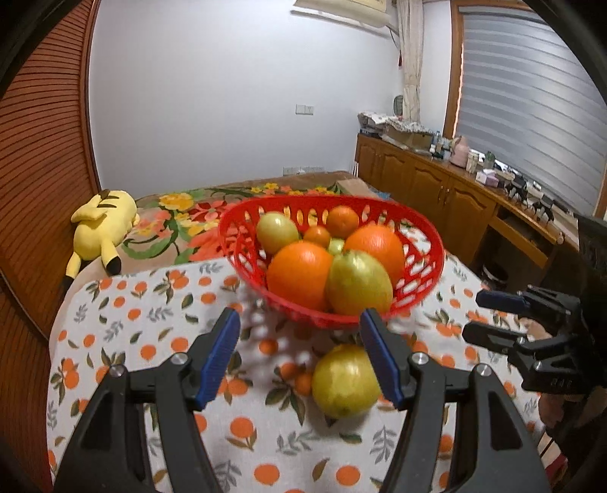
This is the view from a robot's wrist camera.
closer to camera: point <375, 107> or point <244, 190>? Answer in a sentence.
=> Point <244, 190> is closer.
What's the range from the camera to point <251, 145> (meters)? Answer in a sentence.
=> It's about 1.89 metres away.
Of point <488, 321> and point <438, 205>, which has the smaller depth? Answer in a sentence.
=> Point <488, 321> is closer.
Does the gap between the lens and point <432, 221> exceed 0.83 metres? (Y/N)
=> Y
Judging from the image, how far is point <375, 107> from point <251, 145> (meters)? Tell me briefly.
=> ~1.35 metres
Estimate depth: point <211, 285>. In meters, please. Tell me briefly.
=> Depth: 0.30 metres.
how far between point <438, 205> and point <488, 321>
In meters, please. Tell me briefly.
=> Approximately 1.40 metres.
